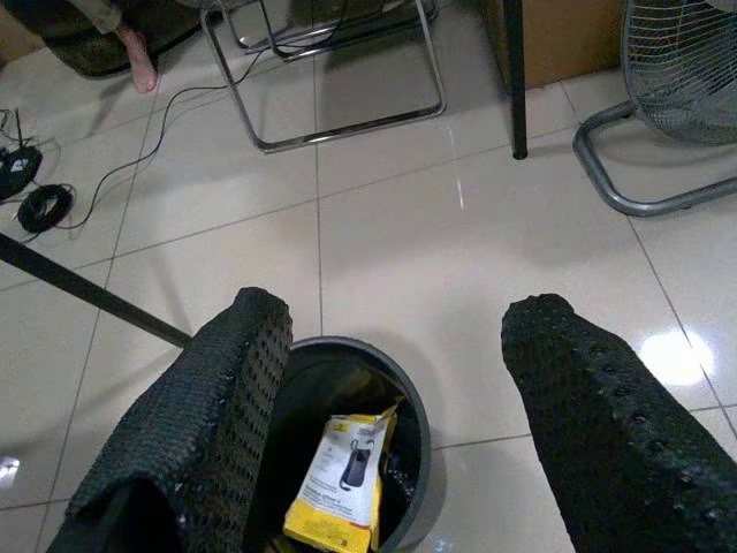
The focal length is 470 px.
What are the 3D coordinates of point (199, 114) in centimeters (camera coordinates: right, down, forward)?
(-46.1, -43.4, 127.9)

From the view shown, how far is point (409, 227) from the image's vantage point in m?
0.87

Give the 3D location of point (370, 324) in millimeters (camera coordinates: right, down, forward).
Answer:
(4, 88, 801)

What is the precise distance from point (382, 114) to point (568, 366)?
1.02m

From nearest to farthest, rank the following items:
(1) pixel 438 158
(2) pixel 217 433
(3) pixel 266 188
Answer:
(2) pixel 217 433, (1) pixel 438 158, (3) pixel 266 188

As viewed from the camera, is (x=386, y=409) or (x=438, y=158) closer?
(x=386, y=409)

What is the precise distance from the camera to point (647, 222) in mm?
726

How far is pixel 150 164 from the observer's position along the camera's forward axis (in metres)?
1.25

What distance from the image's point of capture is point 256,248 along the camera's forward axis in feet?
3.18

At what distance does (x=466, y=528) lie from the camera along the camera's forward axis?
606 mm

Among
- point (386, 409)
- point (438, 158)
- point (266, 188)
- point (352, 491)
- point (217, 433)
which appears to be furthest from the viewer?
point (266, 188)

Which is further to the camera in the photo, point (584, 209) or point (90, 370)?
point (90, 370)

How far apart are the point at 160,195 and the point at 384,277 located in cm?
67.2

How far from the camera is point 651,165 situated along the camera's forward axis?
77.3 centimetres

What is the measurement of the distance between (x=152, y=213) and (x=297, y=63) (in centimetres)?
54.1

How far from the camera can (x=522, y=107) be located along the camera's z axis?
2.563 feet

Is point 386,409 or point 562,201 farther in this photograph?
point 562,201

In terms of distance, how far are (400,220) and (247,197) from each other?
381mm

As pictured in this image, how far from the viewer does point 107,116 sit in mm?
1449

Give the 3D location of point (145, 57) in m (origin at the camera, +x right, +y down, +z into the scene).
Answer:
(-0.675, -0.657, 1.415)

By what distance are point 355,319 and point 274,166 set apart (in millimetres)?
457

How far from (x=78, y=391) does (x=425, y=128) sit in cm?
89.7

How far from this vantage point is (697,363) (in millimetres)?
615
